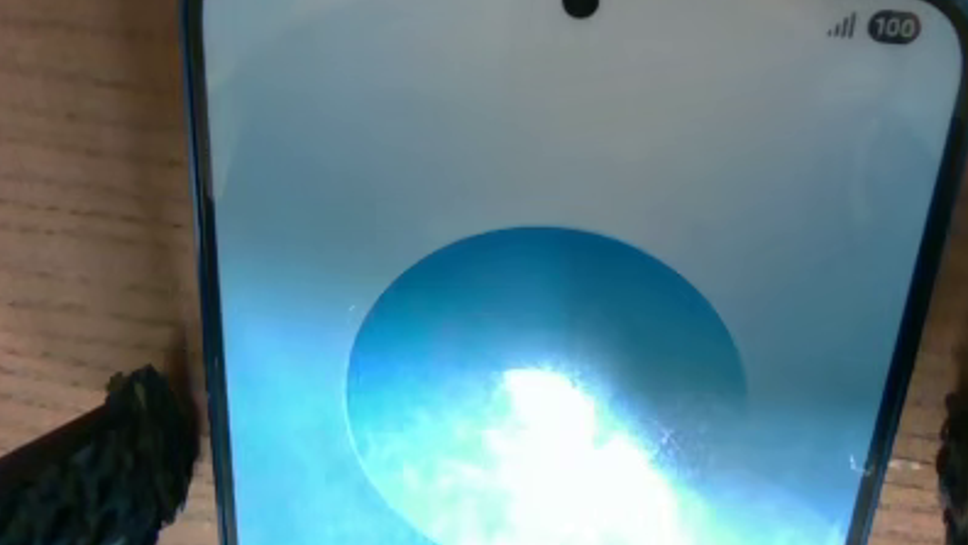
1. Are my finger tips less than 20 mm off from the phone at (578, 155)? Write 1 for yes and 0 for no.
0
